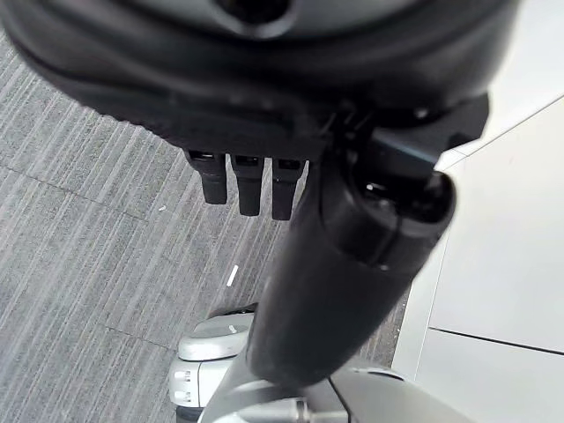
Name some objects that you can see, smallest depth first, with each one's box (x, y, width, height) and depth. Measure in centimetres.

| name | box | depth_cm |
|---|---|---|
| white cabinet | [416, 330, 148, 93] | 39.1 |
| white cabinet | [429, 100, 135, 252] | 44.0 |

